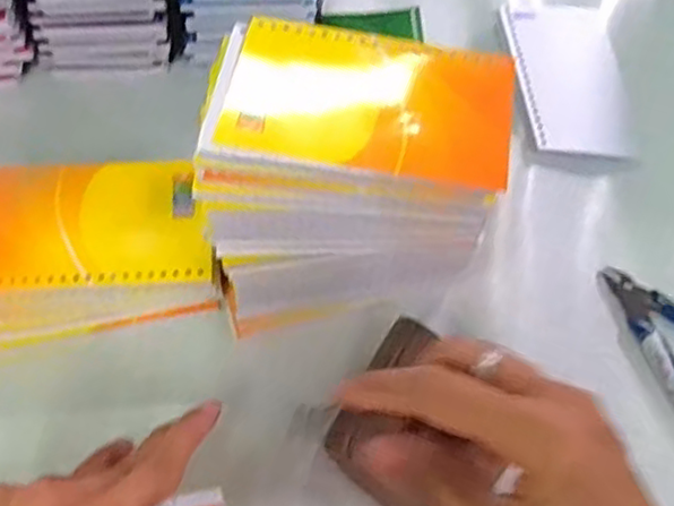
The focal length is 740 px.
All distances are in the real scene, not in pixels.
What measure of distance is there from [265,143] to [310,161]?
0.071ft

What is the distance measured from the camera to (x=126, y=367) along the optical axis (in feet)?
1.36

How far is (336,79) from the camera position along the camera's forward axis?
34.5 cm

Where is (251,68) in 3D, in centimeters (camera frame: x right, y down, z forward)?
(-4.0, -8.6, 34.2)

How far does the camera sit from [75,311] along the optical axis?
38.9 cm

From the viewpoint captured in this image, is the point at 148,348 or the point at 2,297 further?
the point at 148,348

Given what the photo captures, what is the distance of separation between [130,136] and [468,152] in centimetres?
26.1

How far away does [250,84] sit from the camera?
0.34 meters

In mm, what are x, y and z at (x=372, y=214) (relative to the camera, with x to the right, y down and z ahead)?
(16, -18, 342)

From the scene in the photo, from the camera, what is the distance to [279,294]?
401 mm

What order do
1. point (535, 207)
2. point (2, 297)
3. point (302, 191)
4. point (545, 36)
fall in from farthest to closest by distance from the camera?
point (545, 36), point (535, 207), point (2, 297), point (302, 191)

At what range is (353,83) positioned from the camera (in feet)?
1.13

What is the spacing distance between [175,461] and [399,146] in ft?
0.54

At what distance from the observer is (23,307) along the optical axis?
38.3cm

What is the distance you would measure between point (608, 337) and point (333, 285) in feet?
0.54

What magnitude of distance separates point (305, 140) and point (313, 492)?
184 millimetres

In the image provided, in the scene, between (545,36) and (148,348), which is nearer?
(148,348)

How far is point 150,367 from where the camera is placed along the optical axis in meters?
0.42

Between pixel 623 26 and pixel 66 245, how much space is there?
1.494 ft

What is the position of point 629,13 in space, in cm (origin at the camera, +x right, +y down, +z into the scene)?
(23.7, -19.5, 59.7)

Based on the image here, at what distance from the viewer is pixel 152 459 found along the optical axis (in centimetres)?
31.1

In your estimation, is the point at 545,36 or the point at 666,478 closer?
the point at 666,478

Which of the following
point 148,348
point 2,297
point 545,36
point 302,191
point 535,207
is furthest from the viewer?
point 545,36
